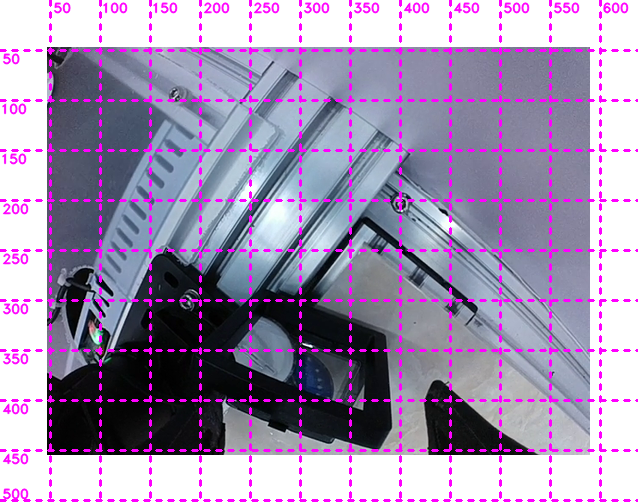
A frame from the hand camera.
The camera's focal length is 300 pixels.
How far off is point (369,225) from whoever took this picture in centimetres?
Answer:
Roughly 16.7 cm
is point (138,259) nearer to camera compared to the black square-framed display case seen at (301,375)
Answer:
No
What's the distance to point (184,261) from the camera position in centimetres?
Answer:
Roughly 16.1 cm
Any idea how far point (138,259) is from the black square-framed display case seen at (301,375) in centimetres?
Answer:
Roughly 12.3 cm
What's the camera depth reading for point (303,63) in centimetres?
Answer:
Roughly 12.4 cm
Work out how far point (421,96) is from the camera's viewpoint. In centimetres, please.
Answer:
Roughly 8.8 cm
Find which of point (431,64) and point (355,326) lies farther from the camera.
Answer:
Point (355,326)
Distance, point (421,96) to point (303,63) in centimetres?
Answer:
Roughly 6.6 cm
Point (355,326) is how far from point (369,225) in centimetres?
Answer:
Roughly 5.6 cm
